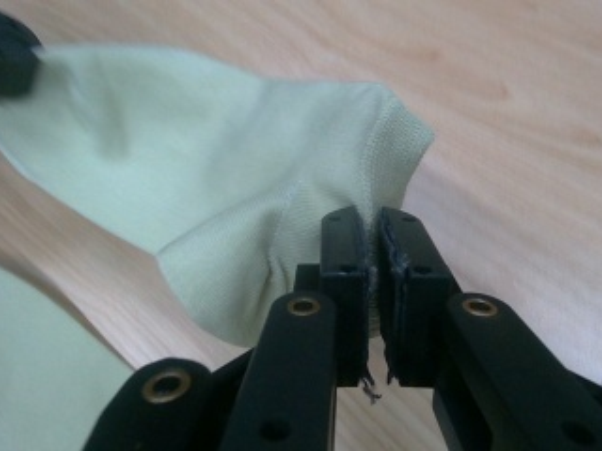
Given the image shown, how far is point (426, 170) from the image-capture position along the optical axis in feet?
0.624

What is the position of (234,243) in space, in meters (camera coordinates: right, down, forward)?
(-0.019, 0.005, 0.117)

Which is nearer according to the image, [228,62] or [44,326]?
[44,326]

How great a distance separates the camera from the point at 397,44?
222mm

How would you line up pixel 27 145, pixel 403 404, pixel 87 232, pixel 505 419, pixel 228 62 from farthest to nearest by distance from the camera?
pixel 228 62 > pixel 87 232 > pixel 27 145 > pixel 403 404 > pixel 505 419

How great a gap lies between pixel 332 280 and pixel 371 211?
32 millimetres

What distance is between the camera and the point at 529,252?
16.9cm

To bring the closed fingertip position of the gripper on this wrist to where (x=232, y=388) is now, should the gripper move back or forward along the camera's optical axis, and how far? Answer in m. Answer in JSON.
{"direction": "back", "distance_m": 0.046}

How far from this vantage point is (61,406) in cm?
16.8

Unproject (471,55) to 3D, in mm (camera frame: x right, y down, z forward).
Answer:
(92, -92, 214)

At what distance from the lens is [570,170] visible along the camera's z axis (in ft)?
0.594

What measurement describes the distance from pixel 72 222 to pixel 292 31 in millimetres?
156

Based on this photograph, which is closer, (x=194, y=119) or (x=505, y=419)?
(x=505, y=419)

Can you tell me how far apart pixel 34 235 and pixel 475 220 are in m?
0.206

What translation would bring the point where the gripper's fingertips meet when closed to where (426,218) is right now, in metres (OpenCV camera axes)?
(0.040, -0.011, 0.069)

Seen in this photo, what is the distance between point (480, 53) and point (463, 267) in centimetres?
12.2

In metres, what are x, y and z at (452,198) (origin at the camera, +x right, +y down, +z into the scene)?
(0.069, -0.012, 0.183)

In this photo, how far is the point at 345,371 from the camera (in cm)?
7.9

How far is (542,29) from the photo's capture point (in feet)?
0.705

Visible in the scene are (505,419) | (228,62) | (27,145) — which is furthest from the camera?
(228,62)

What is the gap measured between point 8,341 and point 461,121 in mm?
230

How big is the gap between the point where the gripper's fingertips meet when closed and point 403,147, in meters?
0.032

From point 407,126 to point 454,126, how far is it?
104 millimetres

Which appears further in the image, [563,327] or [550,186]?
[550,186]

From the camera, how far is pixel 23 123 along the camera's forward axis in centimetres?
16.6

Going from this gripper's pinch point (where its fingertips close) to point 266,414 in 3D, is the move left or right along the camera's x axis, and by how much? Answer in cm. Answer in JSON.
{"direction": "left", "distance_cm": 2.0}

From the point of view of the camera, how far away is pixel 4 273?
195 mm
